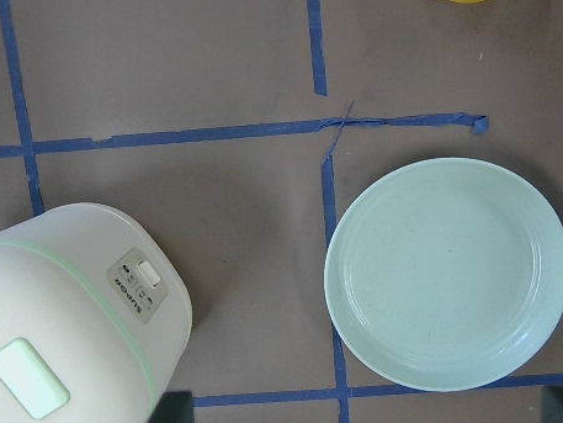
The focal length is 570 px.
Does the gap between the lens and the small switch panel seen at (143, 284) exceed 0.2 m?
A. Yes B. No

A

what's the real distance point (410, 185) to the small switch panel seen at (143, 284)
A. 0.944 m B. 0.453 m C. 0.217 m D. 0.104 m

C

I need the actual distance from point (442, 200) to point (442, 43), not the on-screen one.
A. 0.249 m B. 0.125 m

B

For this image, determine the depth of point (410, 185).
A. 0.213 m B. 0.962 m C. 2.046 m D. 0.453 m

D

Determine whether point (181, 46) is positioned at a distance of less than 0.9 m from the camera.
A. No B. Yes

B

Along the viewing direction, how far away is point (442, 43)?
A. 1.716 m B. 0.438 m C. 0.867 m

B

